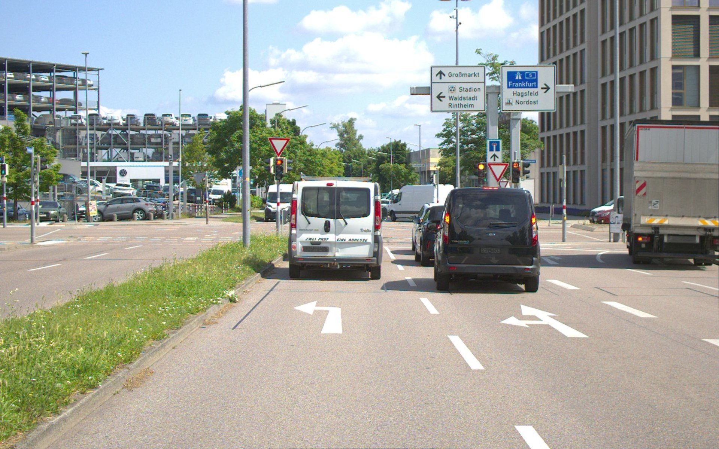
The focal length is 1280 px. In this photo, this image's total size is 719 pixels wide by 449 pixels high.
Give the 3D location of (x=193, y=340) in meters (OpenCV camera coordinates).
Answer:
(-1.73, 1.26, 13.52)

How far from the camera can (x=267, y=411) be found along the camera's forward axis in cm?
934

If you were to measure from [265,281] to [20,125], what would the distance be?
2205 inches

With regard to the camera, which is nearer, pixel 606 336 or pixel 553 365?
pixel 553 365

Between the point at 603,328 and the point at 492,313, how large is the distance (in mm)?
2295

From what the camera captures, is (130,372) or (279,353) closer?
(130,372)

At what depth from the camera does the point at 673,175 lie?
32278mm

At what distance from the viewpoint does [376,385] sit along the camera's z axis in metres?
10.7

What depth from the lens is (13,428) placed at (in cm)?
736

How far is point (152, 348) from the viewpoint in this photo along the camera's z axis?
38.8 feet

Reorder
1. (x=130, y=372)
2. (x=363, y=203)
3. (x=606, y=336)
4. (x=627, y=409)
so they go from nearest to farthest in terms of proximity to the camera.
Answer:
(x=627, y=409) < (x=130, y=372) < (x=606, y=336) < (x=363, y=203)

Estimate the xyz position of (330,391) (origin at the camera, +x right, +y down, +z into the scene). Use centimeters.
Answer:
(-22, 137, 1035)

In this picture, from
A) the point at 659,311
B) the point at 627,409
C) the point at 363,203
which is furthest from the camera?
the point at 363,203

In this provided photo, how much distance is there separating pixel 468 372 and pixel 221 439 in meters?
3.86

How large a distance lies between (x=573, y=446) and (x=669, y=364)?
4.59 m

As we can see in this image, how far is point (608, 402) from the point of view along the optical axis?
1003 centimetres

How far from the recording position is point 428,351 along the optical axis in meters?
13.3

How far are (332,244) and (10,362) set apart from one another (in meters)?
16.6

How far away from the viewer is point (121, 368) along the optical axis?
33.7 feet

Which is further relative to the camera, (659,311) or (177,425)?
(659,311)

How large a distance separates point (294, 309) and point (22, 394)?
1025 cm

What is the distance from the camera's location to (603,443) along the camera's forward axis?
815cm

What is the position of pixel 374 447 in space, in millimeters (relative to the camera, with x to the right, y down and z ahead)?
(108, 1399, 7923)
